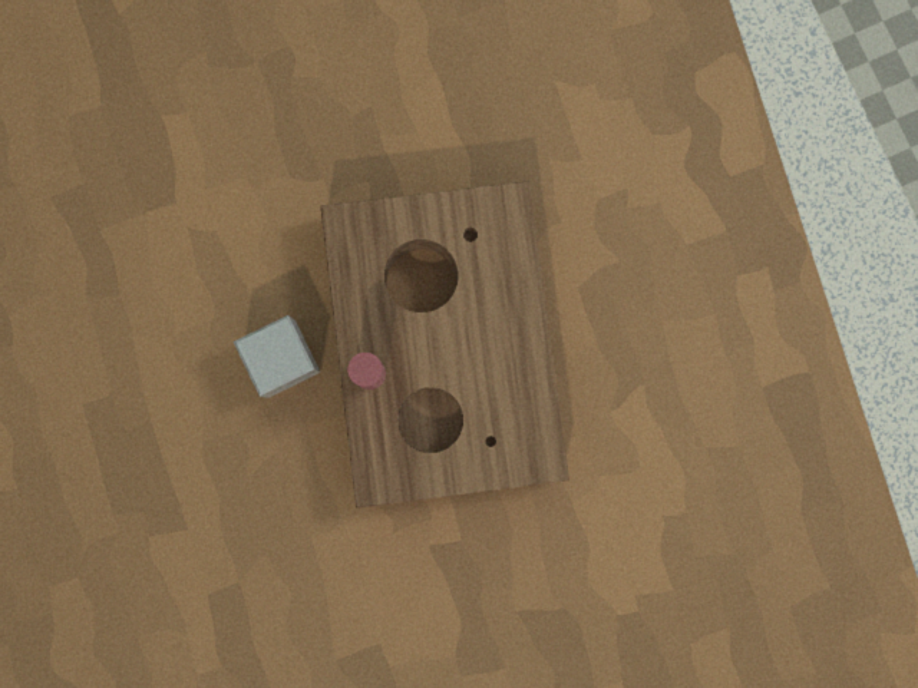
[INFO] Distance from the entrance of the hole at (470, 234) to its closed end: 6 millimetres
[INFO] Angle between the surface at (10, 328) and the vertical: 90 degrees
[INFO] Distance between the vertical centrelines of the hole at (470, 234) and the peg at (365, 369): 72 millimetres
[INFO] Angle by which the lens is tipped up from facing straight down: 5 degrees
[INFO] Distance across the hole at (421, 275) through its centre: 31 millimetres
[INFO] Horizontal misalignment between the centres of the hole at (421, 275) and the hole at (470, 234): 27 millimetres
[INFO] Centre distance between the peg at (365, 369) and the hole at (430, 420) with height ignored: 32 millimetres
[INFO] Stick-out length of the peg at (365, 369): 31 millimetres
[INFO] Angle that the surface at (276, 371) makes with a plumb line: 90 degrees
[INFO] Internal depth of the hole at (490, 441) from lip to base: 6 millimetres
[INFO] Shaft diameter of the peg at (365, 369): 13 millimetres
